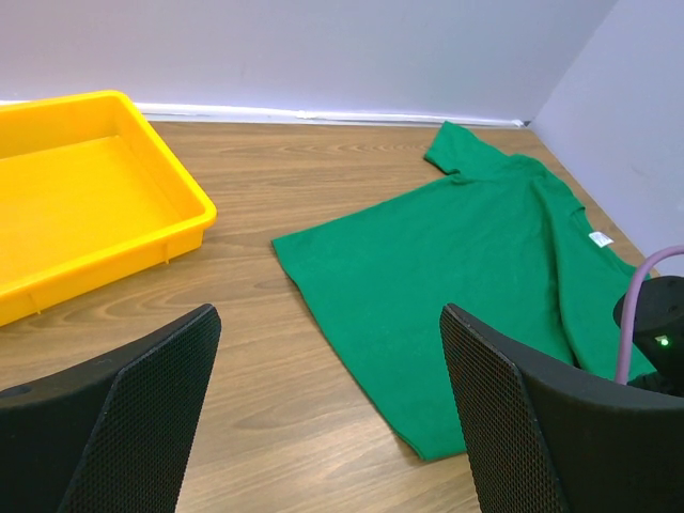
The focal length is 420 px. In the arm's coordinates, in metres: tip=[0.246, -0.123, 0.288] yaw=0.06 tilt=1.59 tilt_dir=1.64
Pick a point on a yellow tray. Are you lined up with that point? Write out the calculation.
Yellow tray: pixel (100, 203)
Going straight down, the gripper lands at: (250, 484)
Error right in the image ≈ -0.216 m
Error up in the image ≈ 0.282 m
Image right, in the arm's axes = (cos(yaw), sin(yaw)) = (cos(0.06), sin(0.06)) = (0.998, 0.060)
Image up, in the arm's axes = (-sin(yaw), cos(yaw)) = (-0.060, 0.998)
Move = error right × image right + error up × image up = -0.216 × (0.998, 0.060) + 0.282 × (-0.060, 0.998) = (-0.232, 0.268) m
Goal = tip + move = (0.246, -0.123) + (-0.232, 0.268) = (0.014, 0.145) m
Length of the move = √((-0.232)² + 0.268²) = 0.354 m
Lined up (within 0.02 m)? 0.354 ≥ 0.02, so no
